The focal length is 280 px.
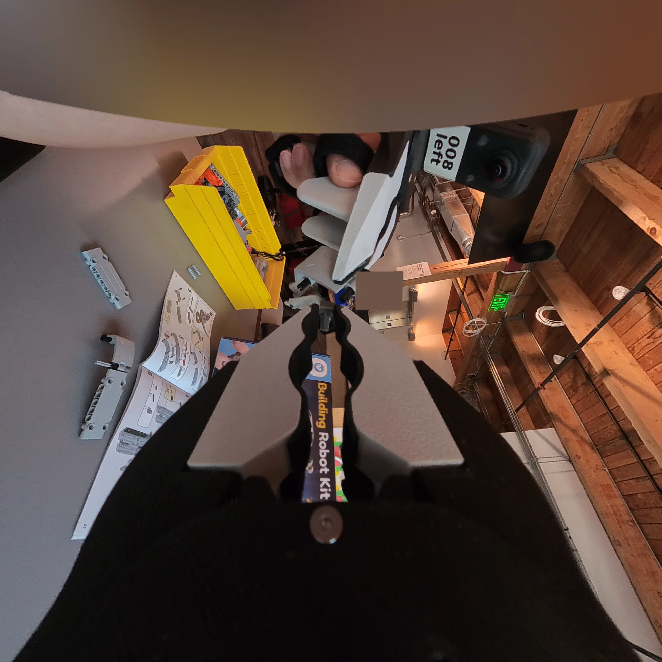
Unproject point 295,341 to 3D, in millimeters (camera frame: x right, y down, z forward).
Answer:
(-13, 4, 105)

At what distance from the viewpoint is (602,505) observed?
10.046 ft

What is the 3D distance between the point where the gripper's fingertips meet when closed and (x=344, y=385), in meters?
3.781

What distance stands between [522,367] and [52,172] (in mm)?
5752

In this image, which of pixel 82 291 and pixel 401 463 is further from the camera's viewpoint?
pixel 82 291

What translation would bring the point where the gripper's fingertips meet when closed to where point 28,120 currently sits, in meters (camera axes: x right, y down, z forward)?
(-0.196, -0.125, 0.029)

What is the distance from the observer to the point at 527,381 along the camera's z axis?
468.7 centimetres

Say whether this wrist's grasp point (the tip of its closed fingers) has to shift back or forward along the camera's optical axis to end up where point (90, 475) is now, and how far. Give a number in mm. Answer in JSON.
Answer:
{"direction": "forward", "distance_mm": 135}

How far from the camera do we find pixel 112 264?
1.132 ft

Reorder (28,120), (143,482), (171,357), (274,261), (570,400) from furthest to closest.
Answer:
(570,400)
(274,261)
(171,357)
(28,120)
(143,482)

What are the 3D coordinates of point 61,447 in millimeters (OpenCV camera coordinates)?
(-259, 112, 267)

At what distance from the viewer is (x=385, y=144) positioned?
0.159 metres

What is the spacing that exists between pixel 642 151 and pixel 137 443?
3832mm

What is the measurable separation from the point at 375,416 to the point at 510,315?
534.2cm

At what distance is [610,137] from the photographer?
8.080ft

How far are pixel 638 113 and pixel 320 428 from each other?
3710 millimetres

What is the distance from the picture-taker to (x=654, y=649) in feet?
9.041

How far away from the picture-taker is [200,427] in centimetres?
7.2

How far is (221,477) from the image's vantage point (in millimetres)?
62

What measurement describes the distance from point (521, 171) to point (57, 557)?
1.627ft

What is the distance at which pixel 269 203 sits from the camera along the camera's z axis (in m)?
3.208

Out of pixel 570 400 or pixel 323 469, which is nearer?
pixel 323 469

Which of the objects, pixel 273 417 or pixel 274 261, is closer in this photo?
pixel 273 417

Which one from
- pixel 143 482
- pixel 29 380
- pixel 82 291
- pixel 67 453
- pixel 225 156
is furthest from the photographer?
pixel 225 156

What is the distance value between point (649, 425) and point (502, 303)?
2.212 m

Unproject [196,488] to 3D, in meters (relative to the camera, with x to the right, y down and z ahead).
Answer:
(-0.029, 0.034, 0.059)

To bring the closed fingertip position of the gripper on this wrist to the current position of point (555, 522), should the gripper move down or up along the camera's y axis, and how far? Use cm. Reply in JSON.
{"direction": "down", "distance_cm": 5.0}
